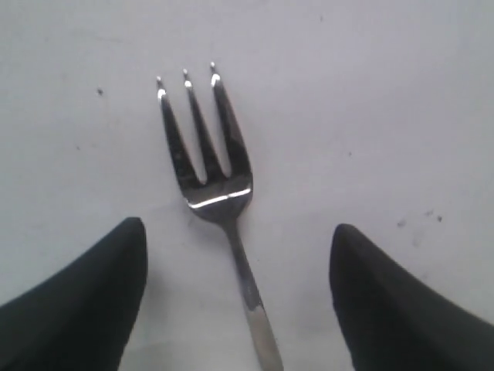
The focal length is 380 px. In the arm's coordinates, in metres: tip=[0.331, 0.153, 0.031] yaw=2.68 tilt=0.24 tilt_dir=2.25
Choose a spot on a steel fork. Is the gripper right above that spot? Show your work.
Steel fork: pixel (209, 171)
Going straight down, the gripper lands at: (230, 226)
Gap right in the image ≈ -0.007 m
Gap up in the image ≈ 0.021 m
Image right, in the arm's axes = (cos(yaw), sin(yaw)) = (cos(2.68), sin(2.68)) = (-0.895, 0.445)
Image up, in the arm's axes = (-sin(yaw), cos(yaw)) = (-0.445, -0.895)
Move = gap right * image right + gap up * image up = -0.007 * (-0.895, 0.445) + 0.021 * (-0.445, -0.895) = (-0.003, -0.022) m
Target = tip + move = (0.331, 0.153) + (-0.003, -0.022) = (0.328, 0.131) m
Distance to move = sqrt((-0.003)^2 + (-0.022)^2) = 0.022 m
Lined up (within 0.02 m)? 0.022 >= 0.02, so no
